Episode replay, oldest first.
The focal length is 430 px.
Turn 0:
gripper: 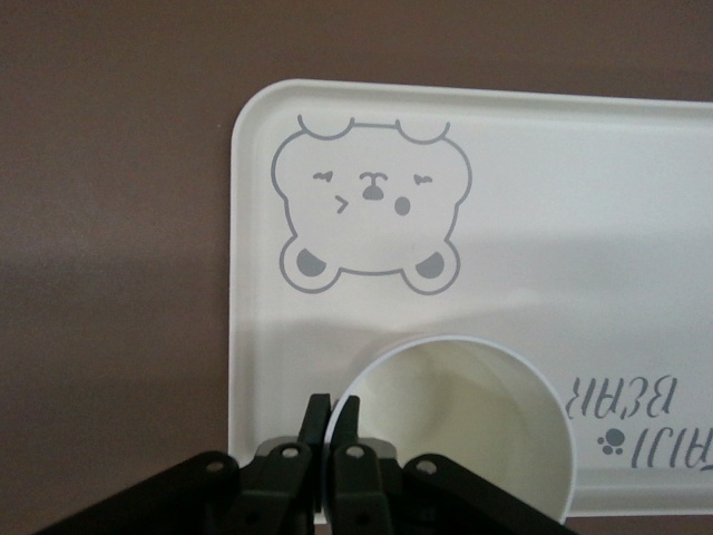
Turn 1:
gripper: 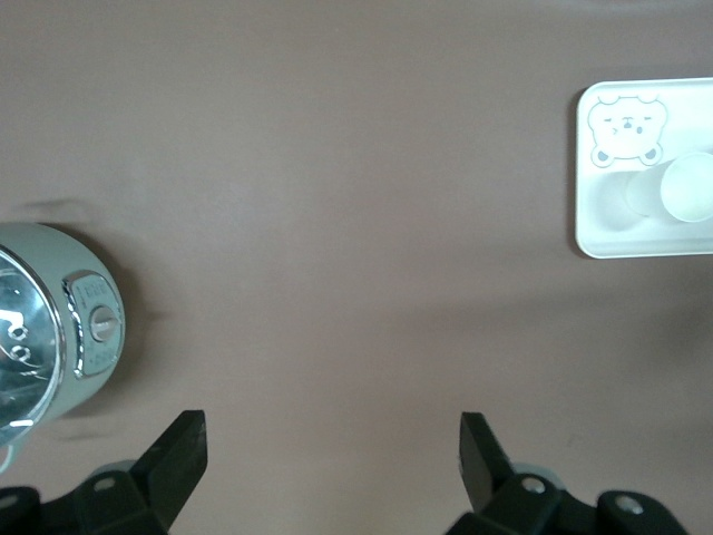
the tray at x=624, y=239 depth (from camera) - 22.3 in
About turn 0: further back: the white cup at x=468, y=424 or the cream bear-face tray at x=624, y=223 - The cream bear-face tray
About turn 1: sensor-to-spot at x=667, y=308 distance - 22.7 in
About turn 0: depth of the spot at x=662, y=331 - 9.5 in
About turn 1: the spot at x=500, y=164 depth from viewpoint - 21.9 in
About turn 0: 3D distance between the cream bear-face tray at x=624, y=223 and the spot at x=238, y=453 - 9.4 in
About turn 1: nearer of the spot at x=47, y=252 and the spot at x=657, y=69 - The spot at x=47, y=252
